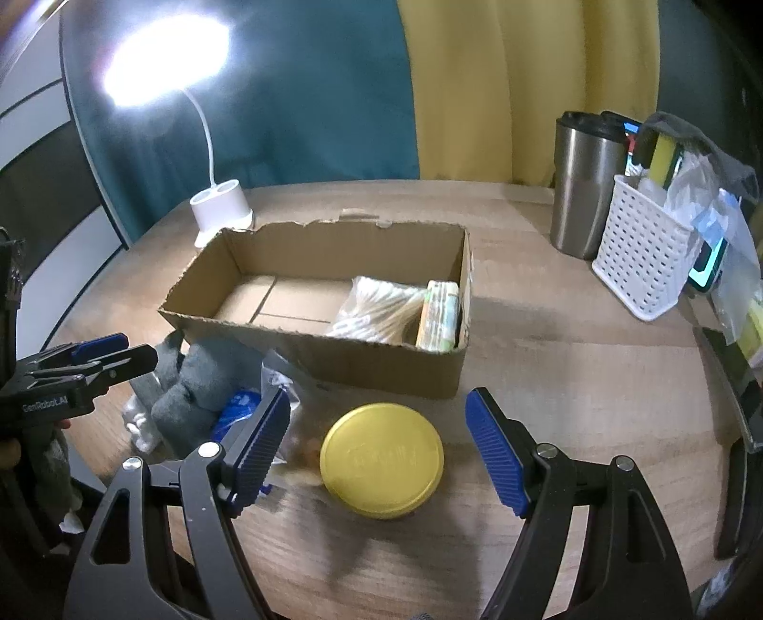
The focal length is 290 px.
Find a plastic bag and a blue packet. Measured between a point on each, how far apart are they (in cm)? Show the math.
Plastic bag: at (377, 311), depth ≈ 22.1 cm
Blue packet: at (244, 401), depth ≈ 19.7 cm
Offset across the image ≈ 12.0 cm
Depth offset = 22.1 − 19.7 = 2.4 cm
Distance = √(offset across the image² + depth offset²) = √(12.0² + 2.4²) = 12.2 cm
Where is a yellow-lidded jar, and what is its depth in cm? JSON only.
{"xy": [382, 459], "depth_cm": 12.2}
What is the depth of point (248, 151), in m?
0.499
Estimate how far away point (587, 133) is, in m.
0.190
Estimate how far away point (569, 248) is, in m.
0.289
